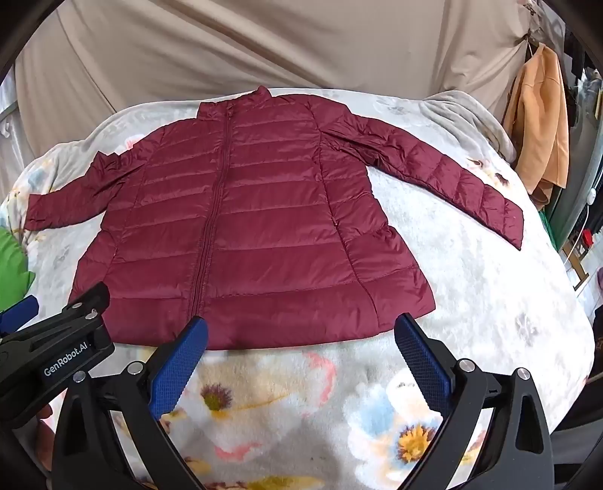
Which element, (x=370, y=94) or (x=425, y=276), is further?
(x=370, y=94)

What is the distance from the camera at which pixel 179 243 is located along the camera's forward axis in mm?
279

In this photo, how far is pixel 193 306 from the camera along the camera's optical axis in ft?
0.745

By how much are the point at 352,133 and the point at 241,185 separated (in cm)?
25.4

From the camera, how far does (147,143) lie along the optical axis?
16.52 inches

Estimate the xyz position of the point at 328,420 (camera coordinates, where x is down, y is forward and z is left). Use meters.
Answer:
(0.162, 0.182, -0.026)

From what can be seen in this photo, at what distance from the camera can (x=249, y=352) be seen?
222mm

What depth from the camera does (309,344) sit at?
0.709 ft

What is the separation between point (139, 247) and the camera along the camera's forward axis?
277 mm

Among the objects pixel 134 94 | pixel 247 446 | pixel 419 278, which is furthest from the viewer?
pixel 134 94

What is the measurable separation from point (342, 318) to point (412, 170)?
30.8 cm

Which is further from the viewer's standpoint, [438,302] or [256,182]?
[256,182]

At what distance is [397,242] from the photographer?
27.5cm

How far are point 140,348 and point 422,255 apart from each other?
386mm

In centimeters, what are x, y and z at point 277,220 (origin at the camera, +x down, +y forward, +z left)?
(-4.3, 30.2, 3.2)

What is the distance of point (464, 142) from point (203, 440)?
2.479 ft

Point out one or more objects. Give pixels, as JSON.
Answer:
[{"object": "orange garment", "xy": [539, 124]}]

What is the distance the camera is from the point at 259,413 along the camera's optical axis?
186 mm
